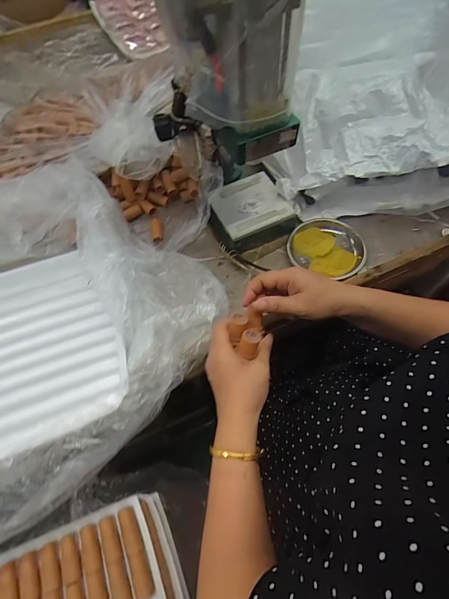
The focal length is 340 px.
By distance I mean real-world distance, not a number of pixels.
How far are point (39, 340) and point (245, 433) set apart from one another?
0.366 metres

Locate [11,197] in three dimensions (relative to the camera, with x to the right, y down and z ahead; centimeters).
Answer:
(-34.6, -16.5, 54.4)

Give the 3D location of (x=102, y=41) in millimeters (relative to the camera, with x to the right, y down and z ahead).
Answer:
(-406, -855, 1112)

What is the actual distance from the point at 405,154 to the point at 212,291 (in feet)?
1.219

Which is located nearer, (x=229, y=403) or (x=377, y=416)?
(x=377, y=416)

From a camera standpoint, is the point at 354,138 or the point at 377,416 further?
the point at 354,138

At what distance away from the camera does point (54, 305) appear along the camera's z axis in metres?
0.558

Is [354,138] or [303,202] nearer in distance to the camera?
[354,138]

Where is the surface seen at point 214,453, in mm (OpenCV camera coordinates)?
(-11, 157, 343)

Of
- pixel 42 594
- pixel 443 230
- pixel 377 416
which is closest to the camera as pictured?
pixel 377 416

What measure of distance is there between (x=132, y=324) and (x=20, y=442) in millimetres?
197

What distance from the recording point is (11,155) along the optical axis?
0.644 metres

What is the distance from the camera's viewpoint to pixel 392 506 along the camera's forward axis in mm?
157

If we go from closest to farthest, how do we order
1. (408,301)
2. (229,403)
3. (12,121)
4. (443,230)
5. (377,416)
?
1. (377,416)
2. (229,403)
3. (408,301)
4. (443,230)
5. (12,121)

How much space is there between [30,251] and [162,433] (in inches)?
24.17

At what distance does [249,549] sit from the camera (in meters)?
0.290

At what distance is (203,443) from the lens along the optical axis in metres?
0.981

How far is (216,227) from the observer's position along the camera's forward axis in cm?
60.3

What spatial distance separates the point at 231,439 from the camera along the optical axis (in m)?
0.338

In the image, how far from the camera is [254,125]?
414 millimetres

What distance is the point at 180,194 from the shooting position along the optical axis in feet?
2.169

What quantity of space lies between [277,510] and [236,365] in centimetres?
16.3

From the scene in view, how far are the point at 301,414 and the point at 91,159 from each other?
0.542 meters
